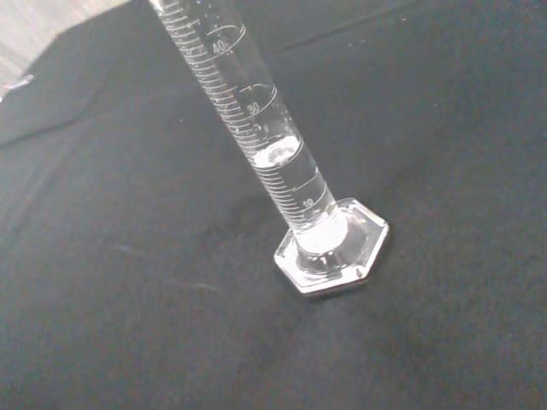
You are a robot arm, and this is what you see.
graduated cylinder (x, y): (282, 175)
